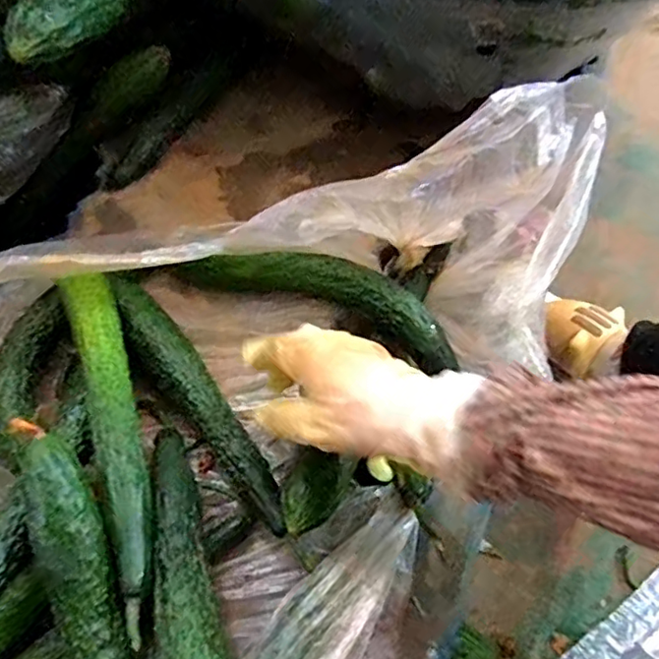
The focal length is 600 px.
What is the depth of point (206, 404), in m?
0.415
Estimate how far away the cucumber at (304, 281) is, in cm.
48.0
